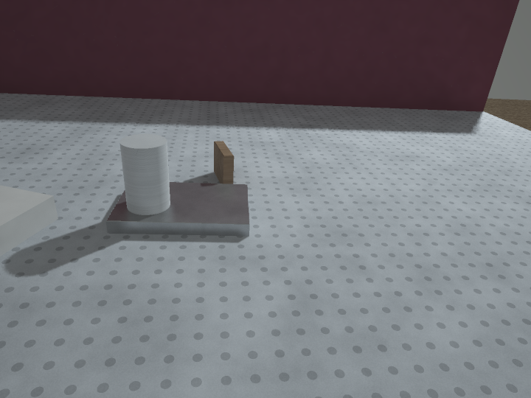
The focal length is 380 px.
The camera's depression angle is 27 deg.
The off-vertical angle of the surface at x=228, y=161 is 0 deg.
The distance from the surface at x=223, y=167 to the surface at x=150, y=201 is 109 millimeters.
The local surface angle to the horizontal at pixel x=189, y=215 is 0 deg.
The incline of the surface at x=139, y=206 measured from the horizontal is 90 deg.
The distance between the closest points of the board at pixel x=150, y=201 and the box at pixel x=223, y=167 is 12 millimeters.
